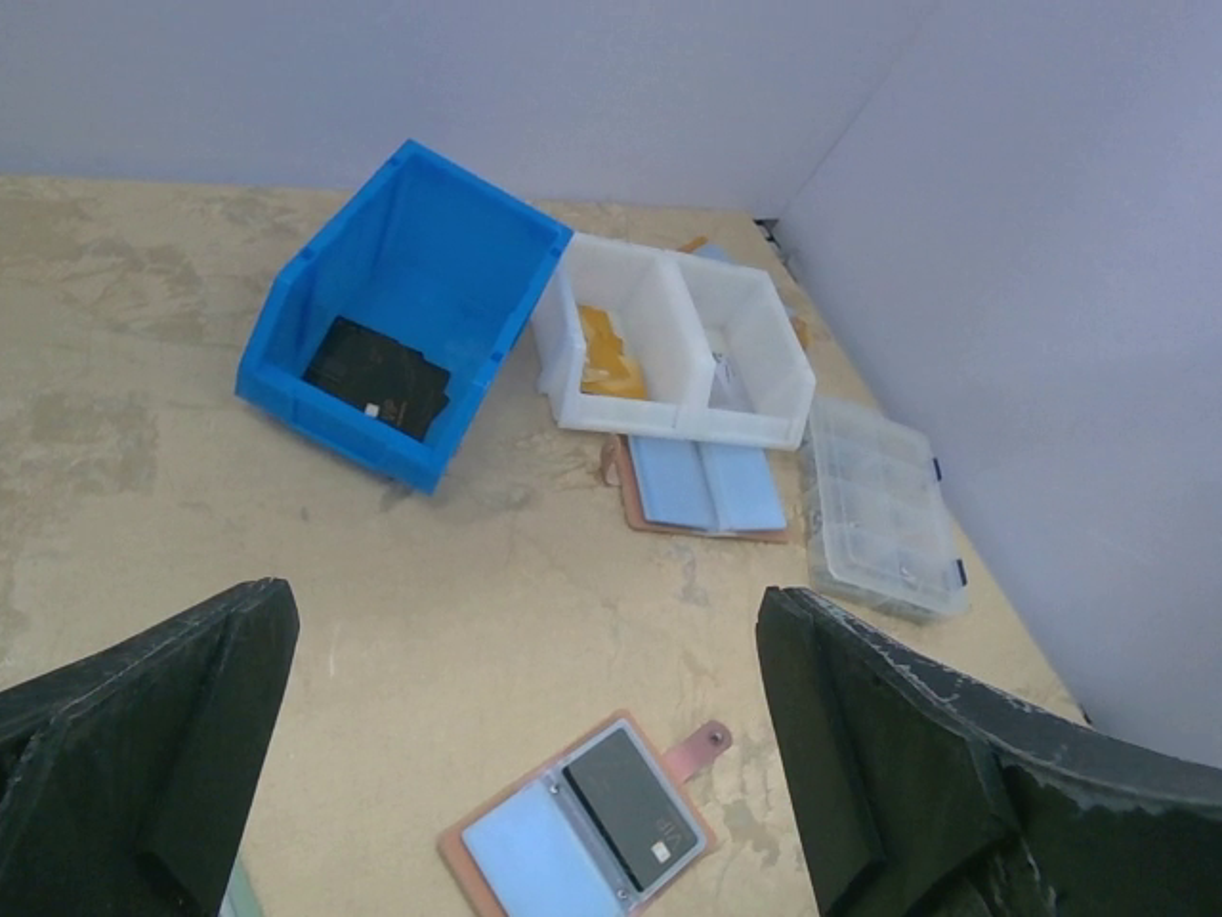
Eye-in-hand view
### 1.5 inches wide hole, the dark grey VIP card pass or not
nope

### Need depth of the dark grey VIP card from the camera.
approximately 20.2 inches

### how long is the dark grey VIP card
approximately 3.5 inches

